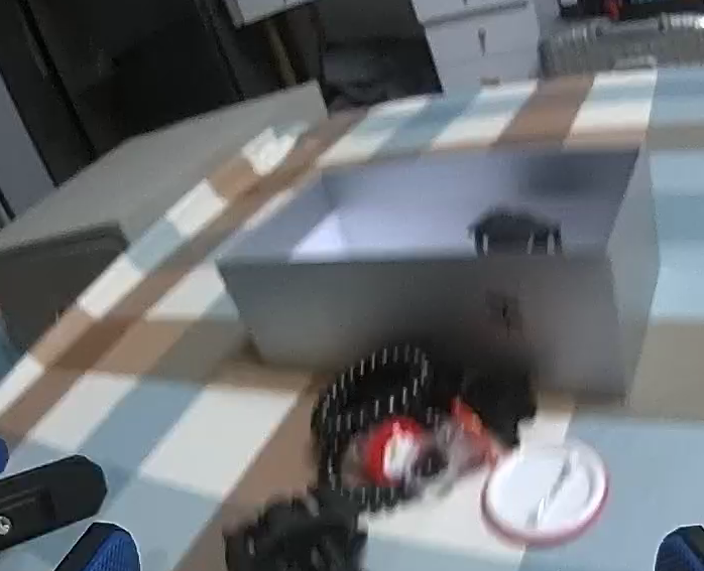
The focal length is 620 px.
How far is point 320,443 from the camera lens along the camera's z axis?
0.823 ft

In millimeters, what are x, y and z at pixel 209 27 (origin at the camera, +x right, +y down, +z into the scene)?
(-492, -882, 1953)

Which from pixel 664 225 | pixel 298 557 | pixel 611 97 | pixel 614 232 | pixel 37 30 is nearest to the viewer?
pixel 298 557

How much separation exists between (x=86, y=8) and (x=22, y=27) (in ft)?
1.684

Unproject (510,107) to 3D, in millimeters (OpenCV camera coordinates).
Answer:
(149, -174, 568)

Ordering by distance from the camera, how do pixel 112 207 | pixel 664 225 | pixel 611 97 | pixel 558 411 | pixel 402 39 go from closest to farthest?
pixel 558 411 < pixel 664 225 < pixel 611 97 < pixel 112 207 < pixel 402 39

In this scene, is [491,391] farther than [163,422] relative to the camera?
No

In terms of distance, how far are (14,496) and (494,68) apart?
1792 mm

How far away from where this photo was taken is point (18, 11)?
2.290 metres

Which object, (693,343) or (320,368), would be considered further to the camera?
(320,368)

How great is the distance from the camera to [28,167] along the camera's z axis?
9.246ft

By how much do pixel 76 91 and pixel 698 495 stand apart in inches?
109.05

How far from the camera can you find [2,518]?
134mm

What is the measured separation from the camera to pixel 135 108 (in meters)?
2.293

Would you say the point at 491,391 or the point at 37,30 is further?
the point at 37,30

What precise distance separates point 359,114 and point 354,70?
1.423 m

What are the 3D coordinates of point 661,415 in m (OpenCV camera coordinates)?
(0.110, 0.045, 0.198)

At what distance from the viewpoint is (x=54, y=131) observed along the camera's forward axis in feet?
8.616

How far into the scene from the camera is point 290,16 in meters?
2.182

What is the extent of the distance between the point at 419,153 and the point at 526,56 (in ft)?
4.337

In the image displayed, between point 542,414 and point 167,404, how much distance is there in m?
0.199

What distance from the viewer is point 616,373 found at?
206 millimetres

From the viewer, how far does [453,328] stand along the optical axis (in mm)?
235
